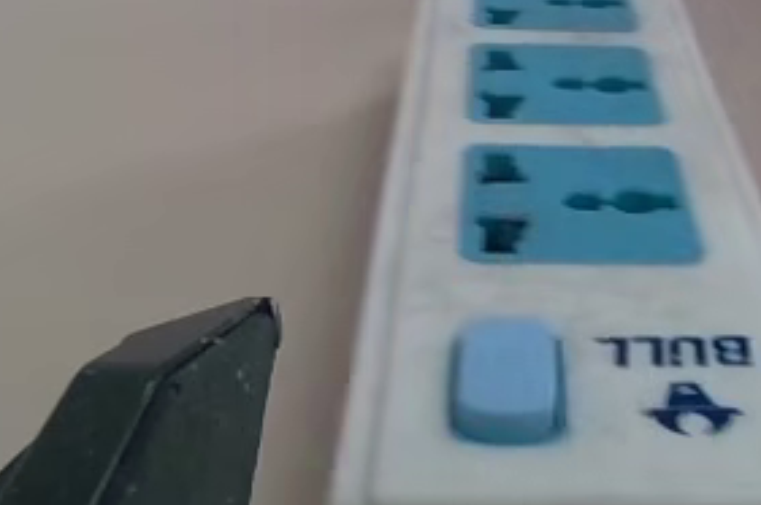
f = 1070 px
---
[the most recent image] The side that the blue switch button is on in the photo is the right.
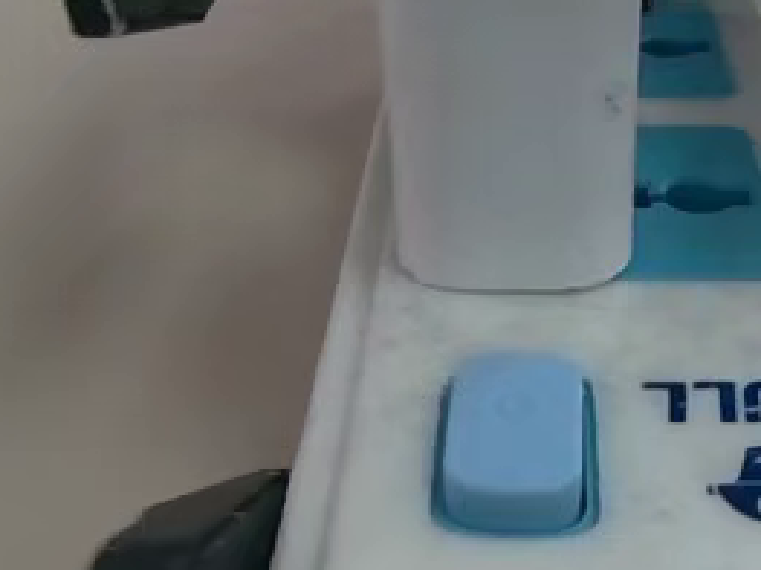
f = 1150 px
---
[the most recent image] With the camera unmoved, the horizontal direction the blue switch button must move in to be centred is left.
